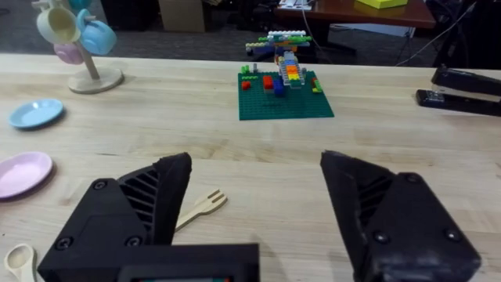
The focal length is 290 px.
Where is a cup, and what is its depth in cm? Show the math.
Position in the image: (98, 38)
Edges: (84, 46), (102, 22)
Size in pixels = √((102 - 84)² + (46 - 22)²) = 30 px
True size ≈ 5.2 cm
Distance from the camera = focal length · true size / size in pixels = 290 · 5.2 / 30 = 50.3 cm
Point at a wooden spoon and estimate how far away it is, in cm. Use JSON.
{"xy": [19, 258], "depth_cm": 29.6}
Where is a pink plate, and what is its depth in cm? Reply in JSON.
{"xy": [25, 169], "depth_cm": 38.4}
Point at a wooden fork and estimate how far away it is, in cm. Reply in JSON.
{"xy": [211, 202], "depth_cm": 34.7}
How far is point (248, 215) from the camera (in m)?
0.334
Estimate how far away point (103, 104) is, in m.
0.513
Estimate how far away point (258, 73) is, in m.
0.590
